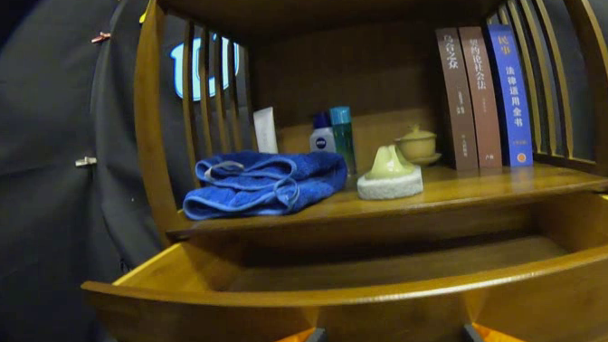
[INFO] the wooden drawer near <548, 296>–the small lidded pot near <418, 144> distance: 40.4 centimetres
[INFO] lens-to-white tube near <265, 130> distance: 57.0 centimetres
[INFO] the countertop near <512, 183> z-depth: 26.3 centimetres
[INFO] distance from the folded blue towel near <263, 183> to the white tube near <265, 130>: 25.2 centimetres
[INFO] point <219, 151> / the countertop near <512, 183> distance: 44.3 centimetres
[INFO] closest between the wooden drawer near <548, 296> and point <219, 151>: the wooden drawer near <548, 296>
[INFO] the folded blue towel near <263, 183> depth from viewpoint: 34.3 centimetres
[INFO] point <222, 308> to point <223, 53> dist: 55.1 centimetres
